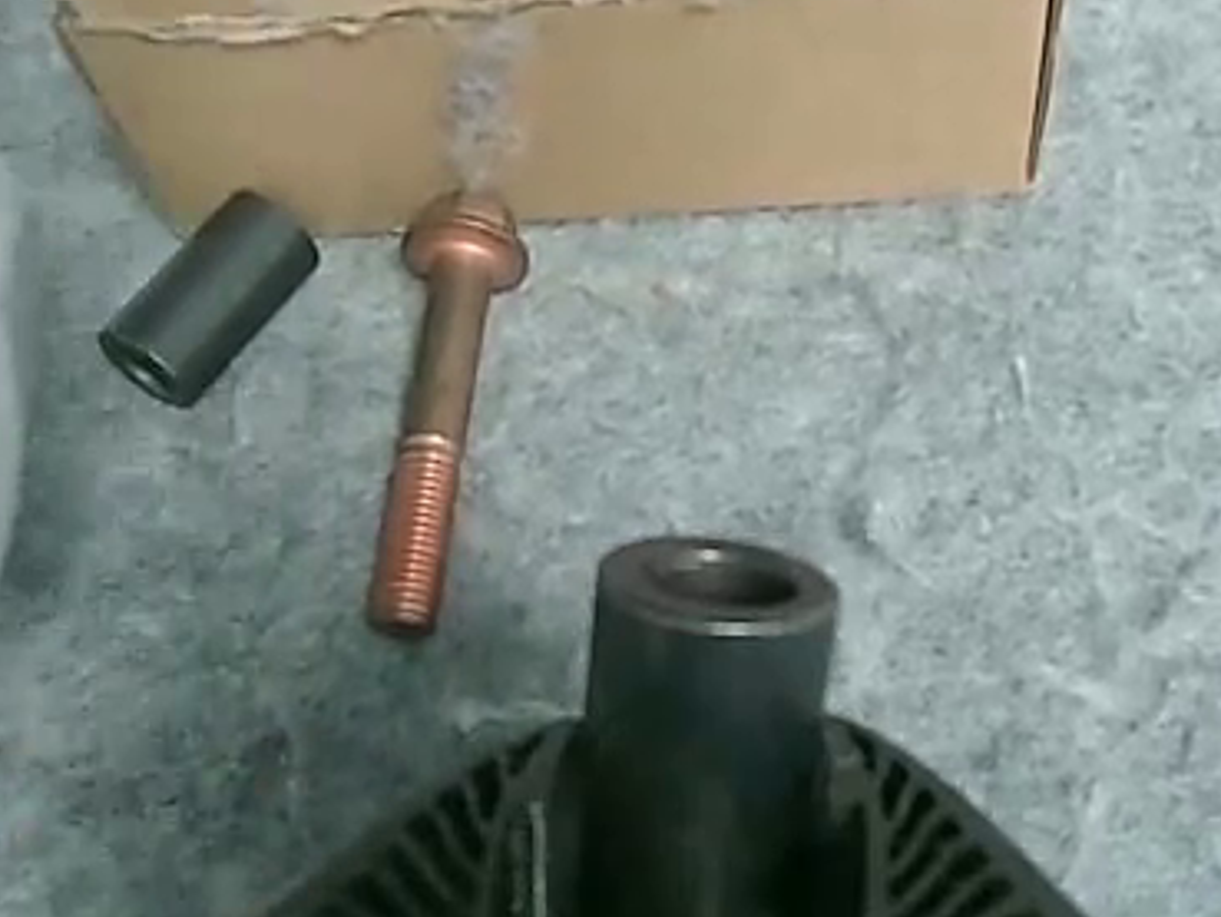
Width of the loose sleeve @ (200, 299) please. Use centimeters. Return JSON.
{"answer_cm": 1.8}
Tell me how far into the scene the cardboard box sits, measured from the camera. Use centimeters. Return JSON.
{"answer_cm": 23.5}
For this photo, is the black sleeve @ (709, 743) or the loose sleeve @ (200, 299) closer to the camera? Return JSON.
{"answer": "black sleeve"}
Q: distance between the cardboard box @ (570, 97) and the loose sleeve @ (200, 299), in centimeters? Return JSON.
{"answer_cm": 6.8}
